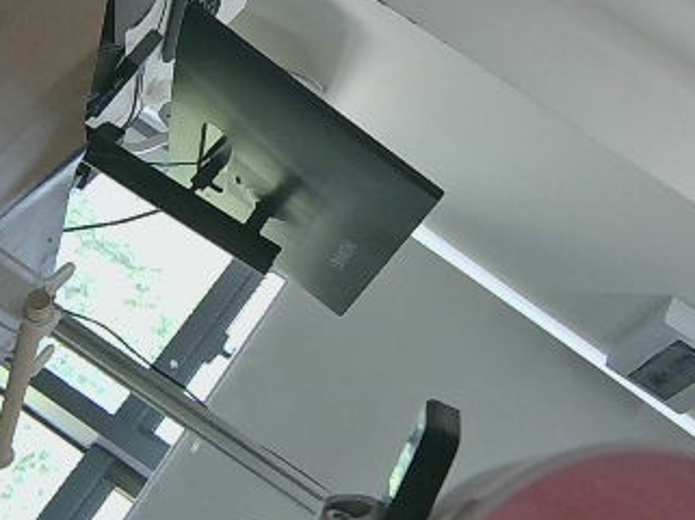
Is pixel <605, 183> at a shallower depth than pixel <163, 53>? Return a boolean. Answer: false
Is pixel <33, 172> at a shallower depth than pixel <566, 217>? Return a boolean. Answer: true
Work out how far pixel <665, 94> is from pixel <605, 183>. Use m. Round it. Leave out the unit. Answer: 0.3
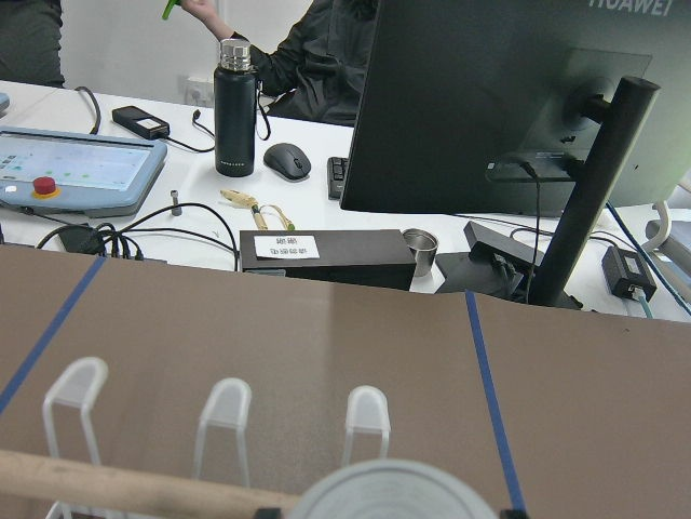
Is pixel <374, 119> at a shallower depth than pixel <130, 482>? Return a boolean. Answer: false
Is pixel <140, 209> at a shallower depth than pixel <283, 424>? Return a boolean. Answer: false
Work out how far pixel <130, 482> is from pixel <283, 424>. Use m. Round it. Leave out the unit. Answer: 0.2
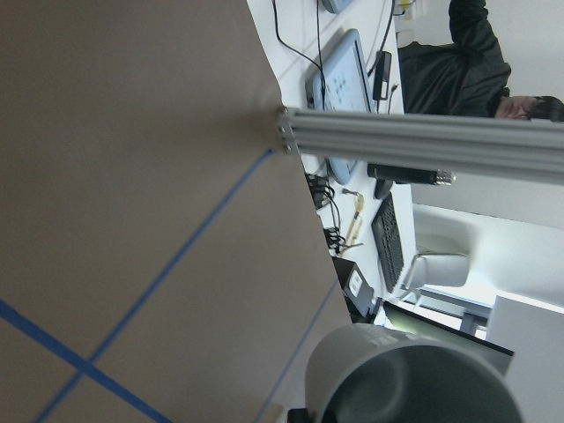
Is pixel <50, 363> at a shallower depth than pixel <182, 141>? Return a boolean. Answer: true
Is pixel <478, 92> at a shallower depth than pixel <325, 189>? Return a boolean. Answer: false
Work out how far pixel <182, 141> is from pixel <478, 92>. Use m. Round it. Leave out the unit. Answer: 1.4
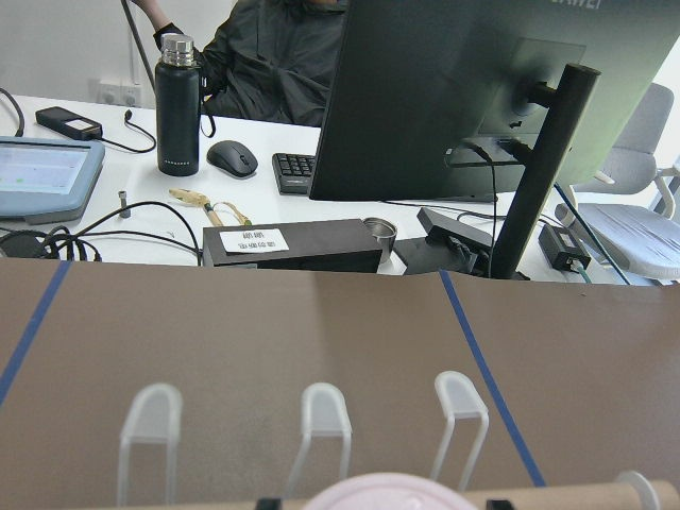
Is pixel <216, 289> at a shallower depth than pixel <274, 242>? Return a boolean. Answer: true
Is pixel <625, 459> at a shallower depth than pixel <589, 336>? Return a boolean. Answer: true
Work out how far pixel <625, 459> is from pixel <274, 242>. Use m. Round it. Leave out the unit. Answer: 0.4
